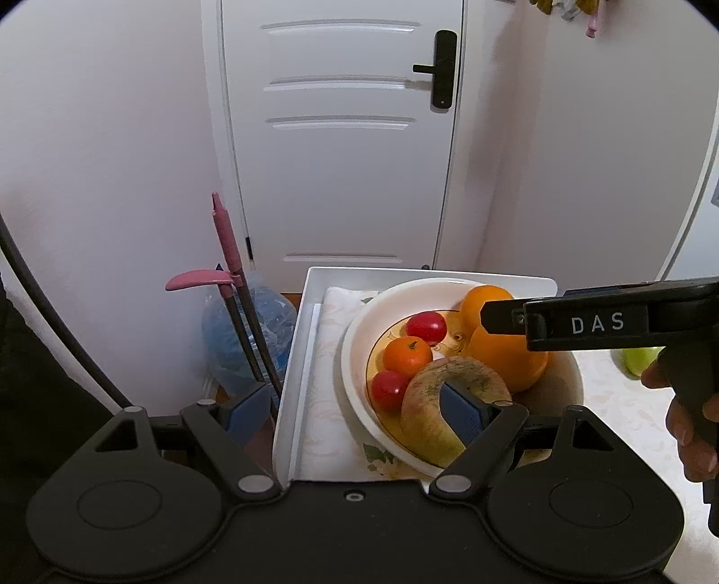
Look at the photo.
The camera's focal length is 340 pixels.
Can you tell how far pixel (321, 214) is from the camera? 120.9 cm
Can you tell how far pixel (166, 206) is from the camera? 76.0 cm
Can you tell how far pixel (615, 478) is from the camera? 5.0 cm
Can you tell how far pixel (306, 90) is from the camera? 89.3 cm
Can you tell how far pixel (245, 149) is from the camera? 102.4 cm
